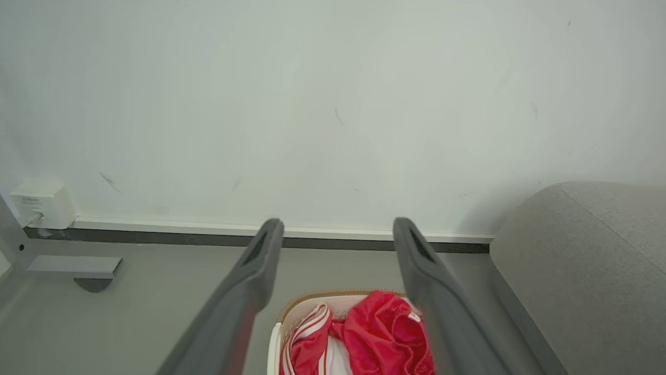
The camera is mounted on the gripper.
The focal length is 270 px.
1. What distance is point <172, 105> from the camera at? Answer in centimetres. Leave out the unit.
51.8
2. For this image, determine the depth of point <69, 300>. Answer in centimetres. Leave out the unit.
52.3
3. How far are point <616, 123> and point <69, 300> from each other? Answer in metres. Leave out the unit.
1.292
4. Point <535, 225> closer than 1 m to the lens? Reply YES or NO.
YES
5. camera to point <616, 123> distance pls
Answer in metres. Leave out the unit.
0.635
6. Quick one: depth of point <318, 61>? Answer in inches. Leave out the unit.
19.9
